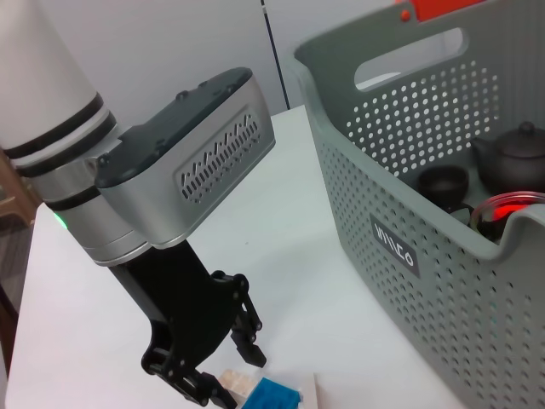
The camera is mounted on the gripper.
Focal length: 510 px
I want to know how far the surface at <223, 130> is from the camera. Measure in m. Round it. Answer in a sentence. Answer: As far as I can tell, the surface at <223, 130> is 0.26 meters from the camera.
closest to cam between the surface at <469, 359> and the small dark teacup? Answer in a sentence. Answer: Of the surface at <469, 359> and the small dark teacup, the one in front from the camera's view is the surface at <469, 359>.
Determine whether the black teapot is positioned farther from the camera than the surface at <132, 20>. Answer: No.
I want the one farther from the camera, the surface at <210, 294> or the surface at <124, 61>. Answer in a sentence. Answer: Looking at the surface at <210, 294> and the surface at <124, 61>, the one further back is the surface at <124, 61>.
